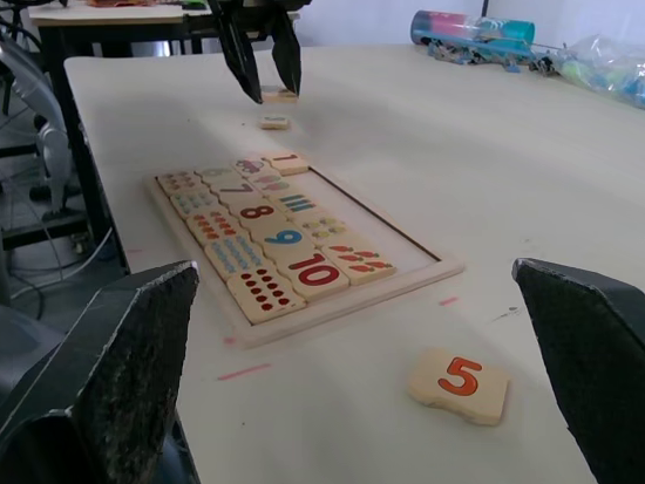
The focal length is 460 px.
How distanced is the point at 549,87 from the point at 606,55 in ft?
0.281

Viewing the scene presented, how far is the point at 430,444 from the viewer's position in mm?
162

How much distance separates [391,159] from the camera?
0.391 meters

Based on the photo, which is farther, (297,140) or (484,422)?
(297,140)

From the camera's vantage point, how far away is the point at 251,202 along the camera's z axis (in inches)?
12.00

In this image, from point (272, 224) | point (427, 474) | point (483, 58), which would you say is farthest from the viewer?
point (483, 58)

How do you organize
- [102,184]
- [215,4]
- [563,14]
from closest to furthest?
[102,184] → [215,4] → [563,14]

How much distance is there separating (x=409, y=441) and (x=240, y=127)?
36.3 centimetres

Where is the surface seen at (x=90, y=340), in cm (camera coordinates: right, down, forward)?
(-3.3, 1.4, 6.3)

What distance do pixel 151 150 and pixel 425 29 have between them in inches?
27.95

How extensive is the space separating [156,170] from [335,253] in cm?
18.5

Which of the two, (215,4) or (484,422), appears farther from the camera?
(215,4)

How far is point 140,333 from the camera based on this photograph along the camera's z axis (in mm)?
71

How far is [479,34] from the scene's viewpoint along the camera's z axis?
2.721 feet

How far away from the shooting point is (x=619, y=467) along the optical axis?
7.0cm

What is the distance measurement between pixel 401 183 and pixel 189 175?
0.529 ft

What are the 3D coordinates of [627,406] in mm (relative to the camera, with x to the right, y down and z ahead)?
(46, 25, 68)

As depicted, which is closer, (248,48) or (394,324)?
(394,324)

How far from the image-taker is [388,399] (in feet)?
0.584

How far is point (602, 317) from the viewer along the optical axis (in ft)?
0.241

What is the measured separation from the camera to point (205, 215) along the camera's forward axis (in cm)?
28.9

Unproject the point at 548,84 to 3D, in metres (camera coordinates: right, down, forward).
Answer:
(0.331, -0.231, 0.672)

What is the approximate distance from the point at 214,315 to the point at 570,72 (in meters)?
0.688
